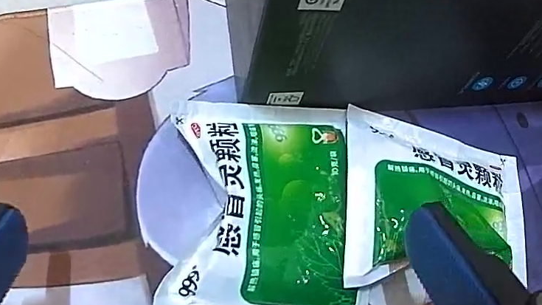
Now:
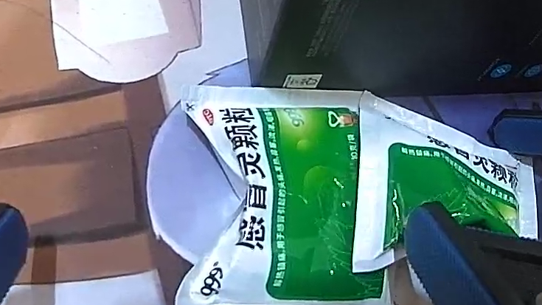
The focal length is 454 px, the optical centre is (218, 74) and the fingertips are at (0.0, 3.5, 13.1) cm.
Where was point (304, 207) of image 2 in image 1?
[281, 218]
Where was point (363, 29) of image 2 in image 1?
[341, 48]
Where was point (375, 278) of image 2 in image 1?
[353, 291]
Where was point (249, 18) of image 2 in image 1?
[235, 37]
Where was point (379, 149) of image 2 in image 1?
[366, 166]
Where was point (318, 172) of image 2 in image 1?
[296, 186]
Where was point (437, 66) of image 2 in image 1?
[419, 81]
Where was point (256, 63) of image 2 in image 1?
[241, 80]
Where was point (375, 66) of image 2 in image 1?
[357, 82]
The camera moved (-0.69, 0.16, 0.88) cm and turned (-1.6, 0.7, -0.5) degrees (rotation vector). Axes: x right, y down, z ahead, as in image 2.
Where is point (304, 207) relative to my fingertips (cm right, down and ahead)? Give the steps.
In image 1: (281, 218)
Lens distortion: small
With the camera's turn undone = (281, 218) rotated by (1.6, -0.7, 0.5) degrees = (274, 204)
Shift in x = 274 - 304 = -30 px
Pixels from centre = 274 - 218 = 56 px
Depth = (focal length * move right - pixels from centre * move ahead) / shift = (454 * (-0.69) - 56 * 0.88) / (-30) = (-313.26 - 49.28) / (-30) = -362.54 / (-30) = 12.1 cm
Right of the camera: about 2.4 cm
Down from the camera: about 3.7 cm
Offset = (right, down, depth) - fingertips = (2.4, 3.7, 12.1) - (0.0, 3.5, 13.1) = (2.4, 0.2, -1.0) cm
Between the fingers? maybe
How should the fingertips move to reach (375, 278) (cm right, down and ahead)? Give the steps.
In image 1: (353, 291)
Lens distortion: too large to triangulate
Estimated depth: about 12.1 cm
Right of the camera: about 4.7 cm
Down from the camera: about 6.1 cm
Offset = (right, down, depth) - fingertips = (4.7, 6.1, 12.1) - (0.0, 3.5, 13.1) = (4.7, 2.6, -1.0) cm
Between the fingers? no
